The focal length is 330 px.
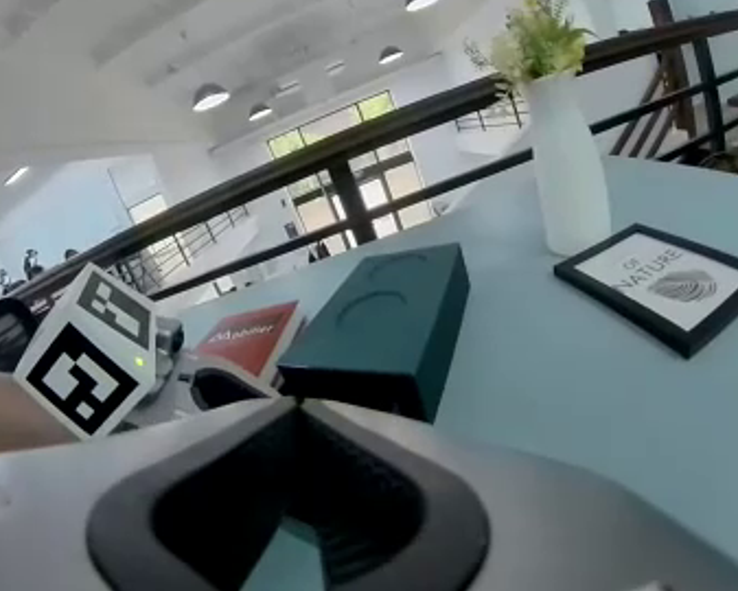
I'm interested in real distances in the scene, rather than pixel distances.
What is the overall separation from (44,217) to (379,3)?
24.576 ft

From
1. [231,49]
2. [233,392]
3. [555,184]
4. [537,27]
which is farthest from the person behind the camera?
[231,49]

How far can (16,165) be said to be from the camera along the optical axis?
2.214 m

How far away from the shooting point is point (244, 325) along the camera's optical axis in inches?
20.55

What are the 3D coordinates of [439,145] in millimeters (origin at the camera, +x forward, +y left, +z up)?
(6066, -1449, 2867)

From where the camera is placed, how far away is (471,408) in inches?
11.88

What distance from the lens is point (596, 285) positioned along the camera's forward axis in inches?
13.86

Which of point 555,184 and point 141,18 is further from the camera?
point 141,18

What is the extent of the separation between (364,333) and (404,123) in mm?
641

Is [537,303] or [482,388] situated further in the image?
[537,303]

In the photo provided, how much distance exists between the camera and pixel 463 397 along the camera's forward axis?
0.316 metres

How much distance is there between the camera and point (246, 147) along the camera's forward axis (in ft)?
20.448

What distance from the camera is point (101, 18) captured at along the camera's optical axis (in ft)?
7.169

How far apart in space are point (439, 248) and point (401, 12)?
22.788 ft

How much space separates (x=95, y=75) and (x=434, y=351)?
5.630m

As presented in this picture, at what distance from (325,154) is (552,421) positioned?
0.745m

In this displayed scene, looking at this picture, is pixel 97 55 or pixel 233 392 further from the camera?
pixel 97 55

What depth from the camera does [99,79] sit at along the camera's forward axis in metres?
3.072

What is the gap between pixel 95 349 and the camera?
0.448ft

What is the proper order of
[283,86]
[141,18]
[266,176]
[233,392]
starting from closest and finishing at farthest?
[233,392] < [266,176] < [141,18] < [283,86]

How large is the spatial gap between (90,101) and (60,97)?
0.504 metres

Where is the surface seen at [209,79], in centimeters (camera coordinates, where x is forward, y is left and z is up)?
(459.3, 274.6, 380.9)

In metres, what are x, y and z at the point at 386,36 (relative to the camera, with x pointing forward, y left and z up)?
(5.250, -0.540, 4.941)
